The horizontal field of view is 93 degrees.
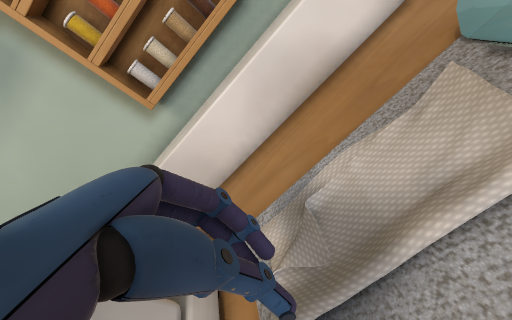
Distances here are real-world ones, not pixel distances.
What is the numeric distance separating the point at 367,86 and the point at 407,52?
0.067 metres

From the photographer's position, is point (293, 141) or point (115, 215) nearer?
point (115, 215)

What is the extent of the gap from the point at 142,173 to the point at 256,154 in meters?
0.401

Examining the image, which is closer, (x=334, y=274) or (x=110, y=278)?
(x=110, y=278)

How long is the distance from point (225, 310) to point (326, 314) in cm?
17.2

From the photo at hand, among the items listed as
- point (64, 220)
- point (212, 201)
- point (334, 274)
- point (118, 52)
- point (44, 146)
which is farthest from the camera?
point (44, 146)

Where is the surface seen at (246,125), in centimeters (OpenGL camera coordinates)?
(-1.9, 6.9, -48.2)

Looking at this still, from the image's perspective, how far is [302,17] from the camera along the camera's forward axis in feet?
1.304

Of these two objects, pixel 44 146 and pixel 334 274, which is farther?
pixel 44 146

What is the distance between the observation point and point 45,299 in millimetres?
54

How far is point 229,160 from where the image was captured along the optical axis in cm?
51.9

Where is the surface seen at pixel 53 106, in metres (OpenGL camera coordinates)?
(-0.377, 0.100, -0.452)

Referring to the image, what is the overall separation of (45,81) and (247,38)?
1.205 ft

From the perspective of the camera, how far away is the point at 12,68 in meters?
0.409

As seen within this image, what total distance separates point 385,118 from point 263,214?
21.2 centimetres

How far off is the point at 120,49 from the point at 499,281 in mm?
544

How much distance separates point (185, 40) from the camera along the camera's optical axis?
407 mm

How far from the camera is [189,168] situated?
1.675 ft

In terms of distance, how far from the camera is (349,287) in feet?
0.703

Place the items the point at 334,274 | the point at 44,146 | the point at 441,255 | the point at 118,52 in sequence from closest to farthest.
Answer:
the point at 441,255 < the point at 334,274 < the point at 118,52 < the point at 44,146

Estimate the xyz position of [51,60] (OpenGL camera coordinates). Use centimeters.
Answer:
(-34.8, 17.0, -41.3)

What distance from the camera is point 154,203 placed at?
0.355 ft

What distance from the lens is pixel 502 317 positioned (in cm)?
15.2
